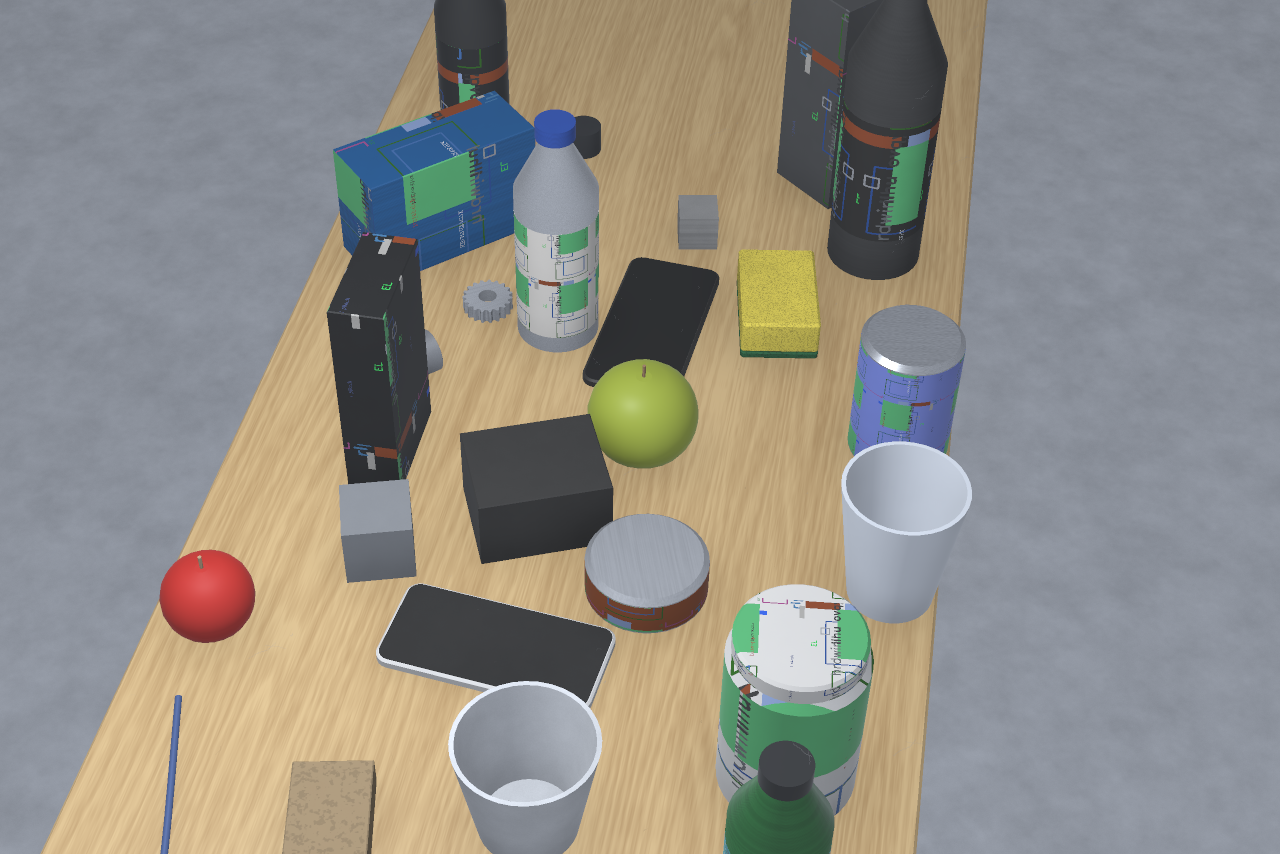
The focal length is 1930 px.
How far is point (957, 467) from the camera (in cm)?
127.5
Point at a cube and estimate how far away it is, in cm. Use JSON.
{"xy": [377, 530], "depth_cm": 129.9}
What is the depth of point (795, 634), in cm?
112.1
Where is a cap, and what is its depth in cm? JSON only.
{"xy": [588, 136], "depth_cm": 166.6}
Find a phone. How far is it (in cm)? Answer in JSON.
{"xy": [492, 643], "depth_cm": 128.1}
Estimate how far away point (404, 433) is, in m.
1.38
